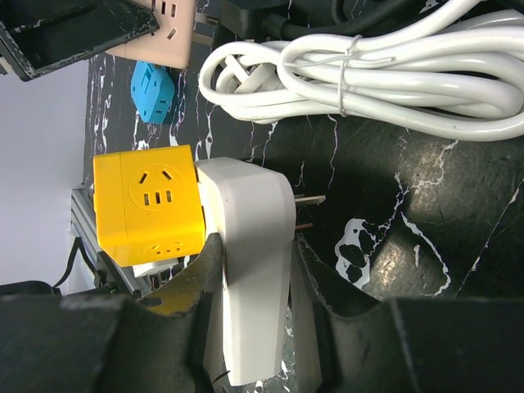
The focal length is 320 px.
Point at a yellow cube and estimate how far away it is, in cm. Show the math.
Position in the image: (148, 208)
Endpoints: (141, 150), (154, 260)
Size in the image = sqrt((154 - 141)^2 + (260 - 150)^2) = 111 px
Real size ≈ 6.5 cm
Distance from the camera = focal length * real size / size in the image = 320 * 6.5 / 111 = 18.7 cm
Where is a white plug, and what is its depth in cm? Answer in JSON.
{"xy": [248, 200], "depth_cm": 13.1}
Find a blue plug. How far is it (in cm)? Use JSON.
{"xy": [151, 83], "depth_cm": 31.5}
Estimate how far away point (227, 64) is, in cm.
19.0
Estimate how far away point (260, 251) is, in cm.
13.7
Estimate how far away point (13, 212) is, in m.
0.60
